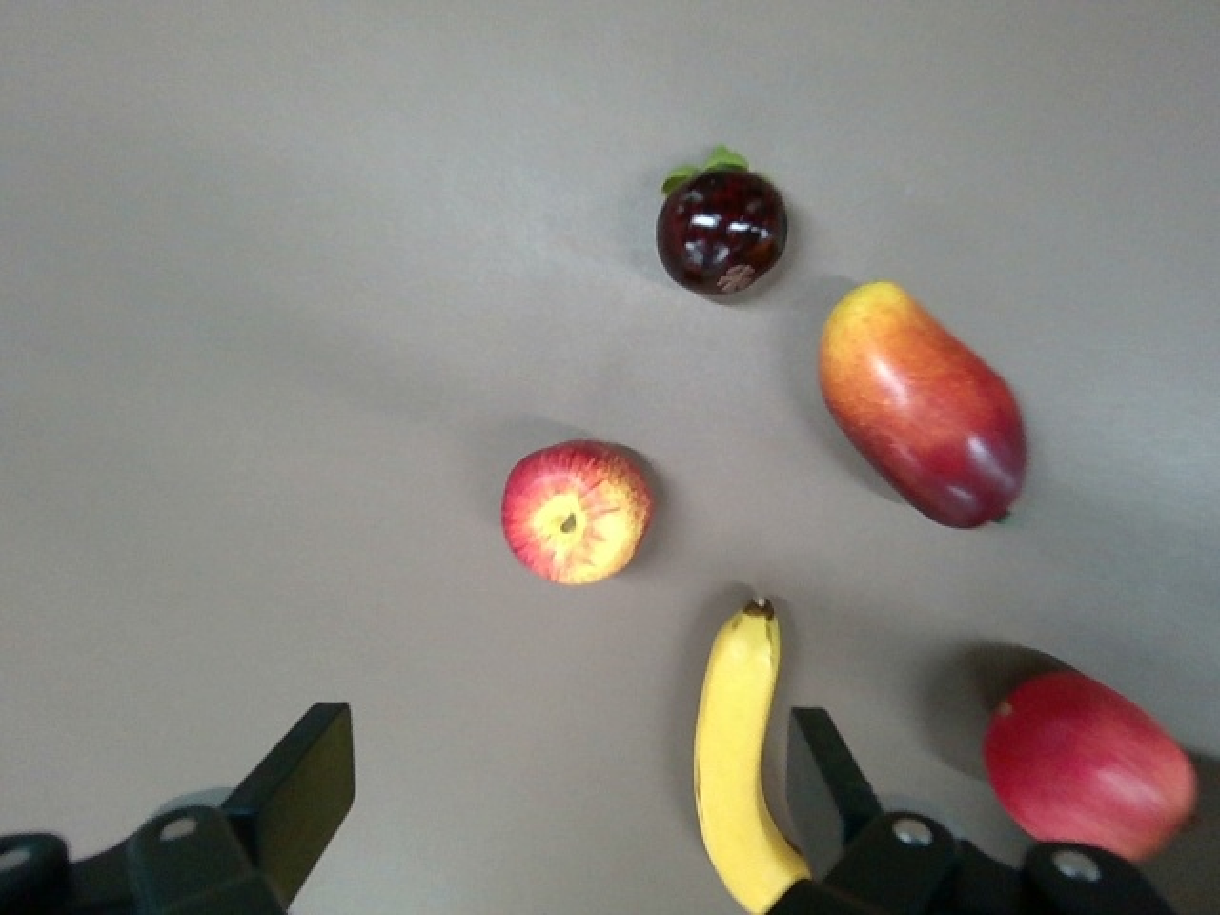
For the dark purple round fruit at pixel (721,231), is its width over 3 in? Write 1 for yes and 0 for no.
0
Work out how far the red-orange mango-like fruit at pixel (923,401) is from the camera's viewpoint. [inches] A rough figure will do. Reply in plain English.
Its depth is about 12 in.
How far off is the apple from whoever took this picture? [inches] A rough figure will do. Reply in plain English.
Close to 14 in.
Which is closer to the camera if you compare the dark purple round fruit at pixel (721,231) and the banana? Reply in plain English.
The dark purple round fruit is the nearer one.
